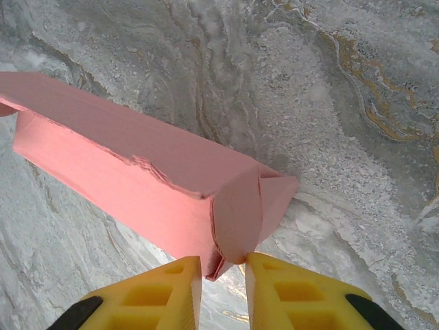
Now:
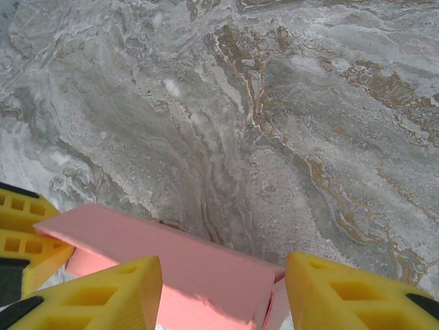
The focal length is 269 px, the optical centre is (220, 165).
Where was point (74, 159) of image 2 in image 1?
[50, 58]
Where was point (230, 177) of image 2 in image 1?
[233, 66]
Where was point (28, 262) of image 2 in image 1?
out of view
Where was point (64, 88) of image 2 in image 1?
out of view
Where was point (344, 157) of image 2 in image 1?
[386, 30]
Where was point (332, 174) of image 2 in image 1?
[366, 54]
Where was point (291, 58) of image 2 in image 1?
out of view
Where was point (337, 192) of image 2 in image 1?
[371, 76]
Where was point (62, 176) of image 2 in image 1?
hidden
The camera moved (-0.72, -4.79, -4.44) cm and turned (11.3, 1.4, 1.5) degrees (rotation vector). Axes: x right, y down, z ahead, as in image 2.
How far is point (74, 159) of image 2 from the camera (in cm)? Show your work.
Match in image 1: (50, 58)
Lens distortion: small
Corrected for the turn = (50, 58) rotated by (-11.3, -1.4, -1.5) degrees = (48, 119)
Disparity in y = 119 − 159 = -40 px
Pixels from centre = 119 − 165 = -46 px
Depth = (focal length × move down − pixels from centre × move ahead) / disparity = (269 × (-4.79) − (-46) × (-4.44)) / (-40) = (-1288.51 − 204.24) / (-40) = -1492.75 / (-40) = 37.3 cm
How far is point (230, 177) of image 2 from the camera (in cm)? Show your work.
Match in image 1: (233, 66)
Lens distortion: small
Corrected for the turn = (233, 66) rotated by (-11.3, -1.4, -1.5) degrees = (224, 123)
Disparity in y = 123 − 177 = -54 px
Pixels from centre = 123 − 165 = -42 px
Depth = (focal length × move down − pixels from centre × move ahead) / disparity = (269 × (-4.79) − (-42) × (-4.44)) / (-54) = (-1288.51 − 186.48) / (-54) = -1474.99 / (-54) = 27.3 cm
